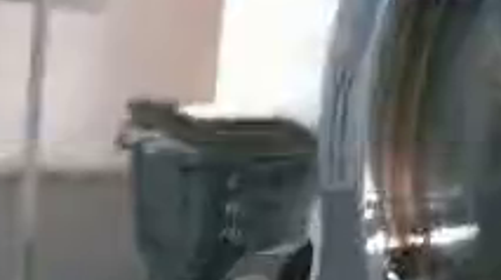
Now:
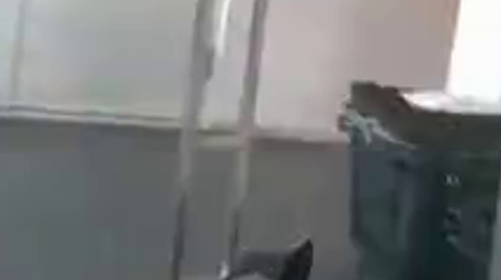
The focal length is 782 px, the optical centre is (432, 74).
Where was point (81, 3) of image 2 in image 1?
out of view
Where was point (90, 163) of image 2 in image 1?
out of view
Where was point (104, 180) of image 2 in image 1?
out of view
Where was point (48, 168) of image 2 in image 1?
out of view
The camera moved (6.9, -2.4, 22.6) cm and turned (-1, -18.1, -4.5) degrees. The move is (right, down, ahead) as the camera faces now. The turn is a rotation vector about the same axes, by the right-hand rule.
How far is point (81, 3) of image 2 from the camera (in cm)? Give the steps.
Same point in image 1: out of view, so can't triangulate
Estimated depth ≈ 307.0 cm
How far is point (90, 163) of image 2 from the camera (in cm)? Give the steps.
Same point in image 1: out of view, so can't triangulate
Estimated depth ≈ 262.3 cm
